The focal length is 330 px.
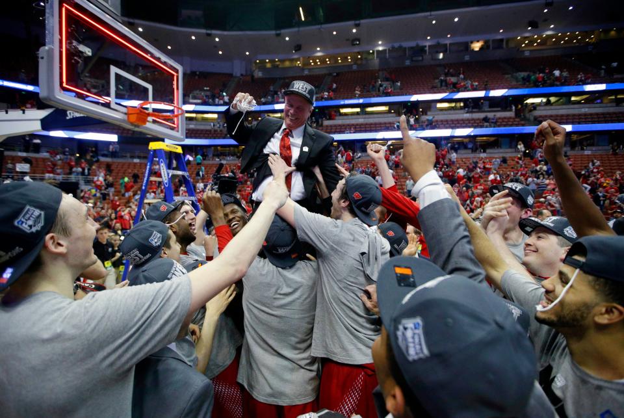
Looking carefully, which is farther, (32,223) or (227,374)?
(227,374)

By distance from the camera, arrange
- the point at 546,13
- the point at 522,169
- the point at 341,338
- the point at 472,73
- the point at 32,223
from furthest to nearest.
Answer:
1. the point at 472,73
2. the point at 546,13
3. the point at 522,169
4. the point at 341,338
5. the point at 32,223

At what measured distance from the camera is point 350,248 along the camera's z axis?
2307 millimetres

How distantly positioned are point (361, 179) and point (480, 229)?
2.87 feet

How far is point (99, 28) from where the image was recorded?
4.07 metres

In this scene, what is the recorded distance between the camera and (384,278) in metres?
1.06

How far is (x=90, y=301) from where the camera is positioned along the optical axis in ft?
3.54

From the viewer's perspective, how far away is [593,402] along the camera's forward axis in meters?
1.23

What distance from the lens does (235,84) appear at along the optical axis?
109ft

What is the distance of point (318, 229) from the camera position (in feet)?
7.38

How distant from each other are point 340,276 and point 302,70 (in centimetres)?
3553

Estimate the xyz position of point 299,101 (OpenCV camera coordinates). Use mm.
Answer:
(-100, -896, 2740)

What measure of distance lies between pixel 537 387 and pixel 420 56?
117ft

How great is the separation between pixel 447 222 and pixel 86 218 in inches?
55.7

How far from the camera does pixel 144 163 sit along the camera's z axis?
25.6 meters

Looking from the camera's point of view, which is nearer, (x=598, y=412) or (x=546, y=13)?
(x=598, y=412)

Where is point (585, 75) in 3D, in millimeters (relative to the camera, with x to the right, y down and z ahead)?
(22188, -10817, 26641)

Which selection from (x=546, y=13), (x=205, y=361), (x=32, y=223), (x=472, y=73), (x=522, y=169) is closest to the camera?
(x=32, y=223)

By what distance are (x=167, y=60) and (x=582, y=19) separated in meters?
34.7

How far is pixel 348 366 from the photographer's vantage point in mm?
2277

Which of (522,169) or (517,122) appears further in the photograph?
(517,122)

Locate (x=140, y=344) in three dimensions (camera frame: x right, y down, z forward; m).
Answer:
(-0.55, 0.44, 1.06)

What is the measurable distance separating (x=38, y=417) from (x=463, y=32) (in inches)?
1382
